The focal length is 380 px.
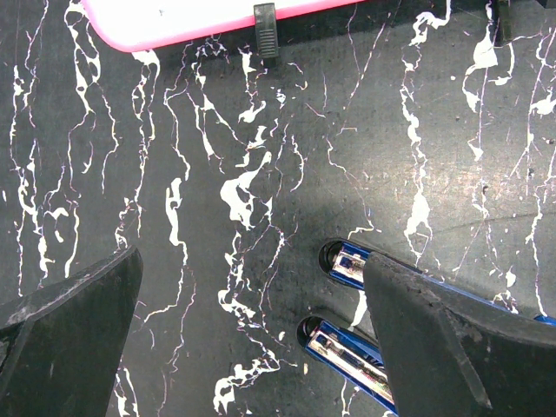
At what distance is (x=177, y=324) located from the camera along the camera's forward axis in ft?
0.947

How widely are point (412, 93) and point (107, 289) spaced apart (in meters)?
0.225

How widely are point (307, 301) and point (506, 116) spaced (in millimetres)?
176

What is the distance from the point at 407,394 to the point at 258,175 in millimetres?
192

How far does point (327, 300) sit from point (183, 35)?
7.99 inches

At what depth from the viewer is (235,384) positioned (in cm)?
28.0

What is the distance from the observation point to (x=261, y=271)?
275mm

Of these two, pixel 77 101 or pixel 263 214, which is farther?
pixel 77 101

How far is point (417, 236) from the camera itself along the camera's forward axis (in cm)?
25.5

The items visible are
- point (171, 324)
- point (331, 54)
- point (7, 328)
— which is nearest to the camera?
point (7, 328)

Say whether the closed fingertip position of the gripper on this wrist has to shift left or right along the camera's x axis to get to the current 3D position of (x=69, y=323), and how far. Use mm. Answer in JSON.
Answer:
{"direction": "left", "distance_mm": 41}

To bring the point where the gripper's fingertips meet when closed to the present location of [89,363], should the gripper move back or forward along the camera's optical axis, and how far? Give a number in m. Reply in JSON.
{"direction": "back", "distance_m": 0.048}

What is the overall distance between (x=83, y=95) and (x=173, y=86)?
0.083m

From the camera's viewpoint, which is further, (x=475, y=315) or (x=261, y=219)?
(x=261, y=219)

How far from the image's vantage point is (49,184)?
1.023 ft

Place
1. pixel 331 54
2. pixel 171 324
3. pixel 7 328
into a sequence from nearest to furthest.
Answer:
1. pixel 7 328
2. pixel 331 54
3. pixel 171 324

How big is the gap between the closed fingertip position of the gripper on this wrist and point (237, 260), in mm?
133

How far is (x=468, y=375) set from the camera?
3.03 inches

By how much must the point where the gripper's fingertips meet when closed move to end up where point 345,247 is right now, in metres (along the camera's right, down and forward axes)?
(0.053, 0.005, 0.088)

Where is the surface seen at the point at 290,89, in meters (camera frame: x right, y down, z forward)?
(0.009, -0.086, 0.271)

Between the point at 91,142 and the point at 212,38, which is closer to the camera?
the point at 212,38

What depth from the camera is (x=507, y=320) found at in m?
0.083

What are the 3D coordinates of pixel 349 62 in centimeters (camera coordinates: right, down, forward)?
(4.9, -10.1, 26.3)

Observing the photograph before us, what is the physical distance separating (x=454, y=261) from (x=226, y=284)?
0.520 feet

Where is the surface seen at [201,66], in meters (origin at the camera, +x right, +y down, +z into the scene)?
(-0.058, -0.109, 0.285)

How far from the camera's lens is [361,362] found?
0.780 ft

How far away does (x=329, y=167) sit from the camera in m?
0.266
